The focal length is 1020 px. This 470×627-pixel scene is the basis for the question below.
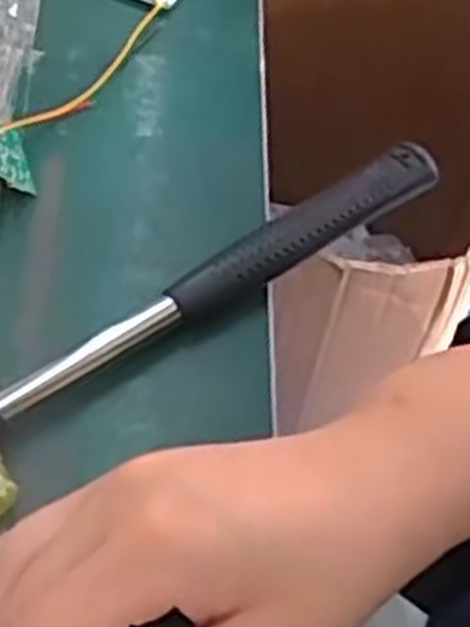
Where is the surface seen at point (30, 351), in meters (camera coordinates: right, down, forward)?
(-0.077, 0.014, 0.377)

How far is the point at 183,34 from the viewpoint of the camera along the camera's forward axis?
0.479m

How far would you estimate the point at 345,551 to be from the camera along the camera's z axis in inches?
11.10

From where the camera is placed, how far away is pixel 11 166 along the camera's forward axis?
1.359 feet

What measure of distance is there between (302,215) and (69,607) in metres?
0.196

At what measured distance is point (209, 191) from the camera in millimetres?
429

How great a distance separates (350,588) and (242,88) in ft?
0.825

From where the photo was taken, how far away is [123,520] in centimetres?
27.0

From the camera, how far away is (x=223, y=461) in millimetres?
291

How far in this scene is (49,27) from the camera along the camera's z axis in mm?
473

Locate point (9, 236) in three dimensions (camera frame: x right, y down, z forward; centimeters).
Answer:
(-9.2, -3.2, 41.0)

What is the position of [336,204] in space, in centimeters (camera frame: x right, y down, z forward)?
(4.0, -4.4, 41.3)

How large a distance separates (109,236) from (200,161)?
2.17 inches

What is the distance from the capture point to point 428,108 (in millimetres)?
947

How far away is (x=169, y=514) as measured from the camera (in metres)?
0.269

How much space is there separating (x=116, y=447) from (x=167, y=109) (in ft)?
0.522
